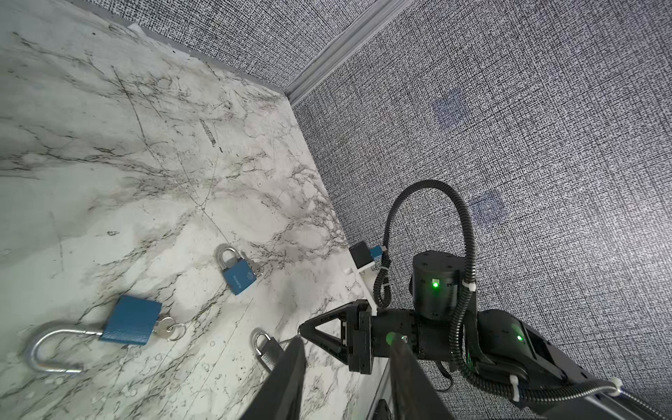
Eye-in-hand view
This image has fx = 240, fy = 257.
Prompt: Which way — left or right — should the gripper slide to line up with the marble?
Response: left

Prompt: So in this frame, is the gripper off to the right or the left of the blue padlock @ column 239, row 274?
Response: right

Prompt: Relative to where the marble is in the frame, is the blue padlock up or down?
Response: down

